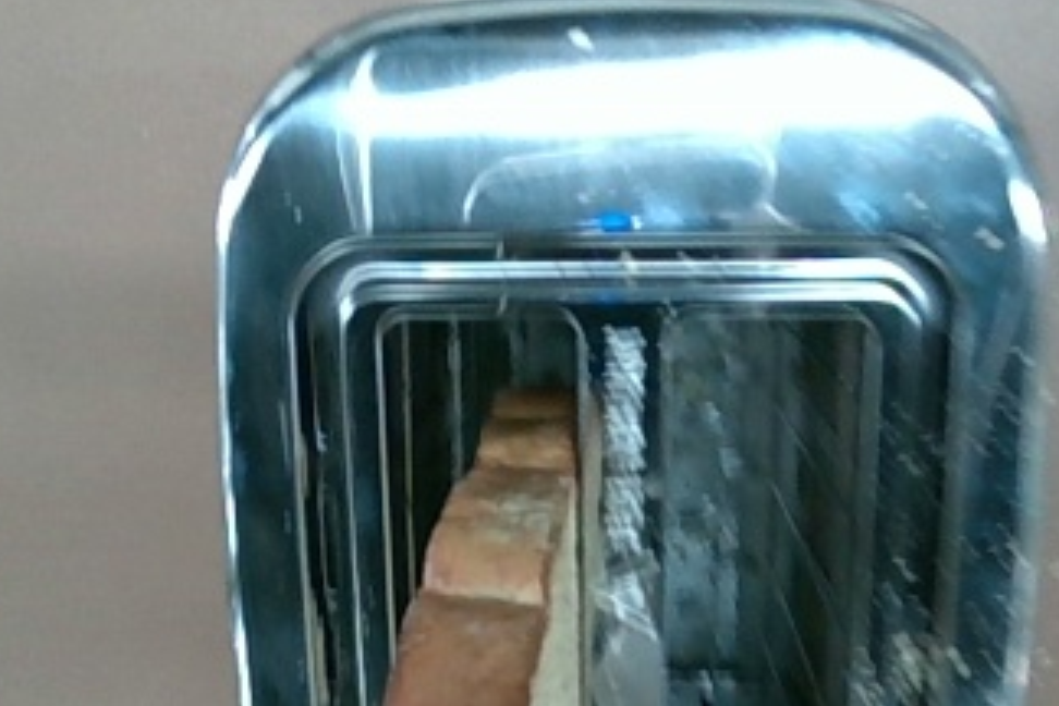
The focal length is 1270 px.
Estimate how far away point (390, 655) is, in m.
0.238
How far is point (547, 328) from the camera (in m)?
0.228
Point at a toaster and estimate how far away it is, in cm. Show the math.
Position in the image: (727, 210)
Edges: (222, 440), (1038, 488)
Span in the image = sqrt((1038 - 222)^2 + (488 - 440)^2) = 817 px
Real span ≈ 14.8 cm
Depth = focal length * real span / span in the image = 1270 * 14.8 / 817 = 23.0 cm
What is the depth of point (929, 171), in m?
0.212
